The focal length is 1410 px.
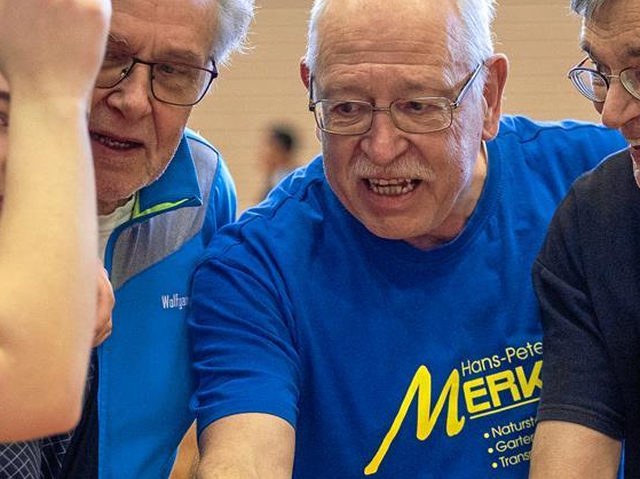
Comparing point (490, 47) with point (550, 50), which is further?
point (550, 50)

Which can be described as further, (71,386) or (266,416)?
(266,416)

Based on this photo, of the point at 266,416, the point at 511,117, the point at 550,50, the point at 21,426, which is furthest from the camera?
the point at 550,50

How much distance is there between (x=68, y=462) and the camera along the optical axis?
1.79 meters

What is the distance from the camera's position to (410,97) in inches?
92.1

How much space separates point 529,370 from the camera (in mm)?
2320

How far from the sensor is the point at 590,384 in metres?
2.13

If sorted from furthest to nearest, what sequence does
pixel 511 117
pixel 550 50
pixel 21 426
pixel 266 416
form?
pixel 550 50 > pixel 511 117 > pixel 266 416 > pixel 21 426

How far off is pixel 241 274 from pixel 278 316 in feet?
0.30

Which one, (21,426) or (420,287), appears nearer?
(21,426)

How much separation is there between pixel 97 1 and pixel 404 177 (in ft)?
3.30

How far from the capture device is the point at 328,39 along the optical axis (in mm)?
2384

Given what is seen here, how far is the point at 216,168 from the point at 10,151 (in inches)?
48.0

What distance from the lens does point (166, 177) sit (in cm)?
241

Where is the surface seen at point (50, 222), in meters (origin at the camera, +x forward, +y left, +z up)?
(1.31, 0.25, 0.02)

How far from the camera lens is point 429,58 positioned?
7.71 feet

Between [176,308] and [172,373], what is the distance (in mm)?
110

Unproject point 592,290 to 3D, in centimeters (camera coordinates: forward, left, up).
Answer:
(220, -43, -8)

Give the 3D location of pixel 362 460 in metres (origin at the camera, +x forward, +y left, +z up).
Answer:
(2.31, -0.07, -0.36)

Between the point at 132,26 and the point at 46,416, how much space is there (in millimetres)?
1061

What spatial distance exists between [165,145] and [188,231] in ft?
0.67

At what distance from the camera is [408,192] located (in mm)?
2356

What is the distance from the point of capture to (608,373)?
2148mm
